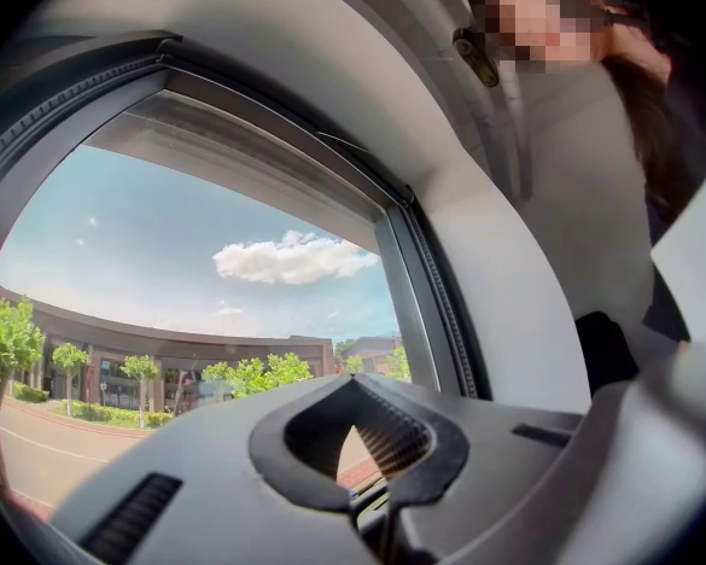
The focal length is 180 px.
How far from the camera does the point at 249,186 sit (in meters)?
0.385

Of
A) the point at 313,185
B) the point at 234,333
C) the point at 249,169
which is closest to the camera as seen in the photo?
the point at 234,333

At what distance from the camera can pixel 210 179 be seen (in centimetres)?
31.8

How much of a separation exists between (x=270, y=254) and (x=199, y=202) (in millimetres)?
200

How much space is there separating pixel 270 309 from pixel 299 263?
0.135 m

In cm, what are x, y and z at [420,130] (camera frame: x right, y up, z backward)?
(21.3, 48.1, -45.5)

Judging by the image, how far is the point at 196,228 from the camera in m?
0.294

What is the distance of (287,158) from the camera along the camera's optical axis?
42.0cm

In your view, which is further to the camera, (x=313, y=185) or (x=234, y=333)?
(x=313, y=185)

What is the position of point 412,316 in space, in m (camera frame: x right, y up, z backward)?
(0.179, -0.104, -0.528)

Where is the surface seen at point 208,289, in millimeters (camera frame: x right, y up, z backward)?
(-278, -12, -293)

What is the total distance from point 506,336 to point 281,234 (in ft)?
2.055

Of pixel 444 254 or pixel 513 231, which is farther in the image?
pixel 444 254

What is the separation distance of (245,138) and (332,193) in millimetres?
297

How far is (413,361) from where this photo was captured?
0.498 meters

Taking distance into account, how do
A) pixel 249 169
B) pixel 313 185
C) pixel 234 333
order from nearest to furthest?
pixel 234 333
pixel 249 169
pixel 313 185

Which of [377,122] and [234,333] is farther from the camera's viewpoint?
[377,122]

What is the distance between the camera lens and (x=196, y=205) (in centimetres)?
29.7

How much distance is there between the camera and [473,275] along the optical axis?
46.4cm

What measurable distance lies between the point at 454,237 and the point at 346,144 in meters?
0.415

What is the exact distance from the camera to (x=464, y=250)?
0.495 meters

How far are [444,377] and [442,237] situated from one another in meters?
0.427

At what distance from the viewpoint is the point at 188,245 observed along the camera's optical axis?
0.281 m
